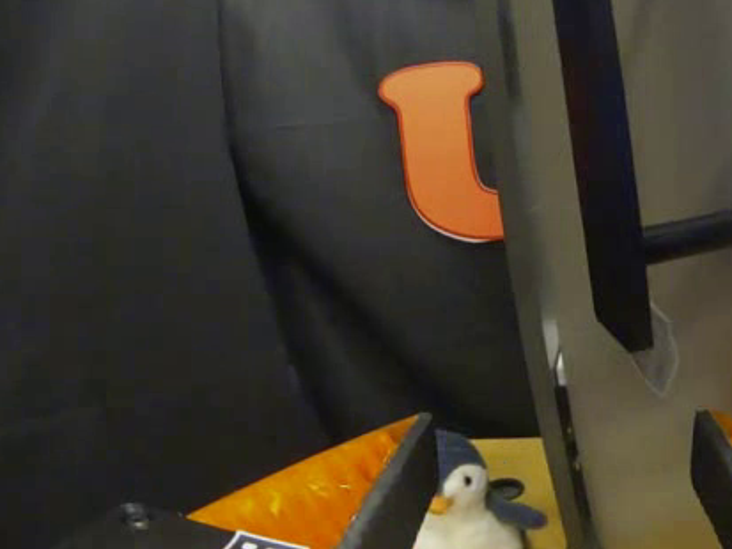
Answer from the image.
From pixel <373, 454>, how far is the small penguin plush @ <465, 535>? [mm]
The distance is about 435 mm.
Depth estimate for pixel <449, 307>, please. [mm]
Pixel <449, 307> sits about 853 mm away.
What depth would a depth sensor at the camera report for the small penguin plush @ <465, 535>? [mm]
Somewhere near 485 mm.
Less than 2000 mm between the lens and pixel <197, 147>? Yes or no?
yes
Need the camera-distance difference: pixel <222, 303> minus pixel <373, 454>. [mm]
Depth difference is 656 mm.
